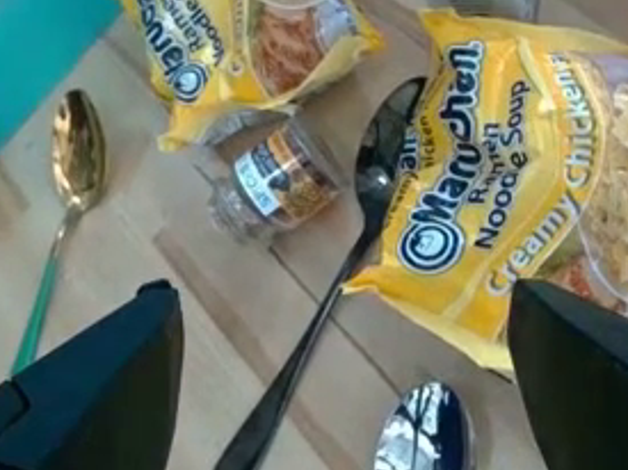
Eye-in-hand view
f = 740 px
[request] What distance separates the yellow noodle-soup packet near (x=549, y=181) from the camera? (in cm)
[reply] about 25.7 cm
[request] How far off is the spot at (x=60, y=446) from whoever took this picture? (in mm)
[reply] about 63 mm
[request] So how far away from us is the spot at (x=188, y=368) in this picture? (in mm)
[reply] about 363 mm
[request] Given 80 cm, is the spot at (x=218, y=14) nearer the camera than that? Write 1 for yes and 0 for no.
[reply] 1
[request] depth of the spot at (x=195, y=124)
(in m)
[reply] about 0.350 m
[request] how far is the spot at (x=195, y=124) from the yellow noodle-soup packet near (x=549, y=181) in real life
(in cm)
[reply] about 16.9 cm
